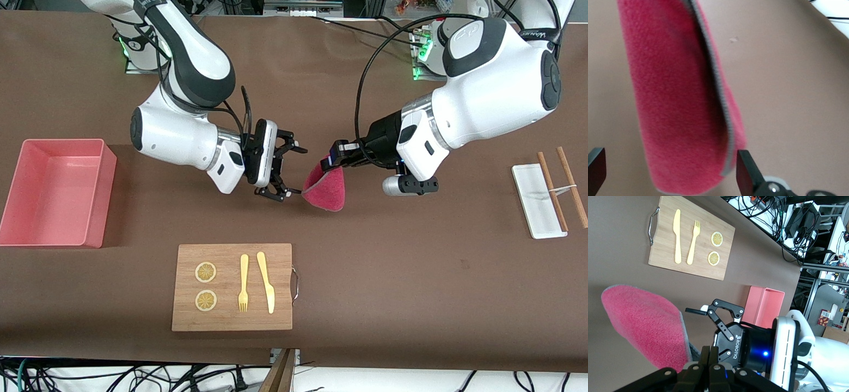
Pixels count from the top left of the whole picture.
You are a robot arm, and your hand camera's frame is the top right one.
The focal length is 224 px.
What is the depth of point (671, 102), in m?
0.172
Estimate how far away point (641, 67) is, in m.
0.158
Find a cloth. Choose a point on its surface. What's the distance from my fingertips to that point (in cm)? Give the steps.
Where the fingertips would meet: at (673, 154), depth ≈ 16.4 cm
Cloth: at (675, 77), depth ≈ 16.4 cm
Ahead = object depth - fingertip depth = 16.4 - 16.4 = 0.0 cm
Right of the fingertips ≈ 0.2 cm
Down from the fingertips ≈ -5.6 cm
Distance = √(ahead² + right² + down²) = √(0.0² + 0.2² + (-5.6)²) = 5.6 cm
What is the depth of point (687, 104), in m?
0.174
